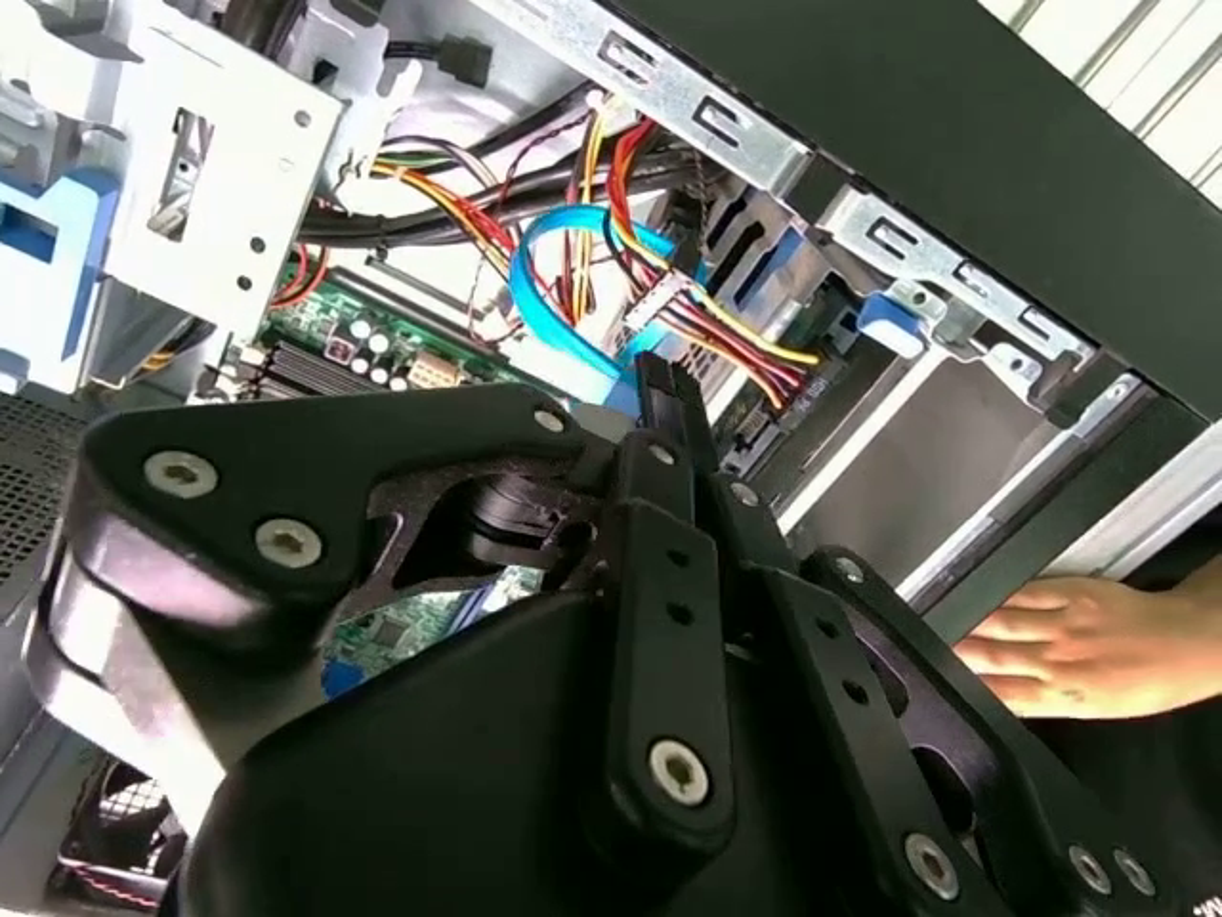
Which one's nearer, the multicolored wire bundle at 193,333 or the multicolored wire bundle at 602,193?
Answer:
multicolored wire bundle at 602,193
